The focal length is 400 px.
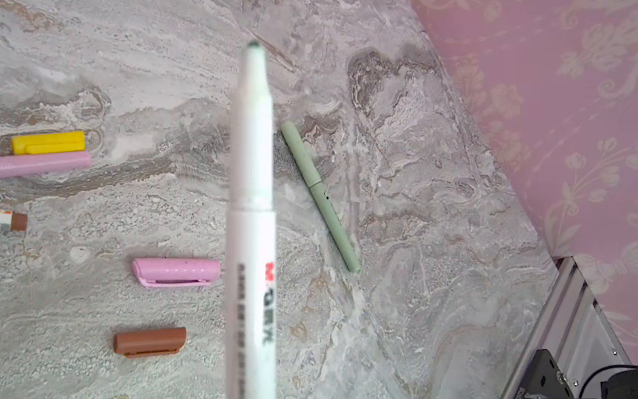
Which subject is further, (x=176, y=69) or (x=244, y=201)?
(x=176, y=69)

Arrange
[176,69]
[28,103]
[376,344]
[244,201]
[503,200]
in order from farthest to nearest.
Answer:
[503,200], [376,344], [176,69], [28,103], [244,201]

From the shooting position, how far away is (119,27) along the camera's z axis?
29.3 cm

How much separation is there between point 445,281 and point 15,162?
1.327 feet

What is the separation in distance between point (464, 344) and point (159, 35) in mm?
400

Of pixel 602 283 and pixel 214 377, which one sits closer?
pixel 214 377

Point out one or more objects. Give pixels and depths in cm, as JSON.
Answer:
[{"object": "white pen", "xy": [250, 244], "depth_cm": 7.7}]

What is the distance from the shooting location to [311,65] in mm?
432

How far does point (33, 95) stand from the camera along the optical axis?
234mm

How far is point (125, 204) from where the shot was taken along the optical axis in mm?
250

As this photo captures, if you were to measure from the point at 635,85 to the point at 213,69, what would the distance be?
0.542m

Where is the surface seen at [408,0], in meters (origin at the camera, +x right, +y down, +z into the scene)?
(0.123, -0.270, 0.635)

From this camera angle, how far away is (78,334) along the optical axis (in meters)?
0.206

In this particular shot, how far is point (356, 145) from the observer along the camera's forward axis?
1.426 feet

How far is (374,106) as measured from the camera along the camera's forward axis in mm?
480

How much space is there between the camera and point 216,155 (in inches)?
12.25

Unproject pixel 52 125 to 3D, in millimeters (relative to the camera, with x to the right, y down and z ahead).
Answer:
(-170, -44, 236)

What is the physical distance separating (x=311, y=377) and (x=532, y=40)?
1.810 feet
